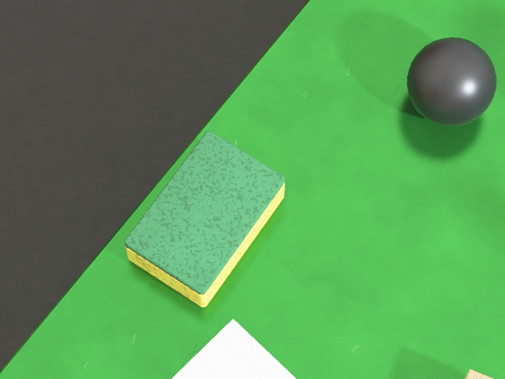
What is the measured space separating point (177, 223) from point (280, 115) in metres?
0.131

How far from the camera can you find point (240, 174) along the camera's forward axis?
40.30 inches

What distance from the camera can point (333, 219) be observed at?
1.049 metres

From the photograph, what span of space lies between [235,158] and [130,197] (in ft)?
2.636

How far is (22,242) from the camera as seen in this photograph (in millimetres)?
1794

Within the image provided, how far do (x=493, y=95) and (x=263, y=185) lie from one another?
0.608 ft

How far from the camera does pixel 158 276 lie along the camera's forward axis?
1022 mm

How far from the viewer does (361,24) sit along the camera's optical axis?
1.110 meters

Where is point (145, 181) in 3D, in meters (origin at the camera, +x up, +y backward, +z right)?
(0.011, -1.826, -0.139)

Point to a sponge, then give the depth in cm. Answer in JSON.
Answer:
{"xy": [205, 218], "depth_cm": 101.1}

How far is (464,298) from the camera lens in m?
1.026

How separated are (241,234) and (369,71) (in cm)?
18.2

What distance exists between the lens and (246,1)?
192.5 centimetres

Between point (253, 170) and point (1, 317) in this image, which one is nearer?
point (253, 170)

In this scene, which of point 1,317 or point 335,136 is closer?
point 335,136

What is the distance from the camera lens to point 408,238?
3.423ft

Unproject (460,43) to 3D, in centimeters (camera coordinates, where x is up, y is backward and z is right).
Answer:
(10.7, -103.4, 15.3)
